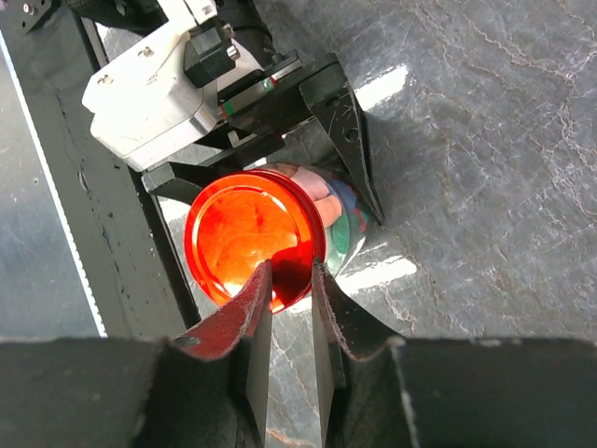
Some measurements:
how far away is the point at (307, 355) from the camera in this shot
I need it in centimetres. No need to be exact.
30 cm.
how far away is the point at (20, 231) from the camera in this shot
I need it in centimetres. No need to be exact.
46 cm.
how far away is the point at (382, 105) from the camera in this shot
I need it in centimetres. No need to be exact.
26 cm.
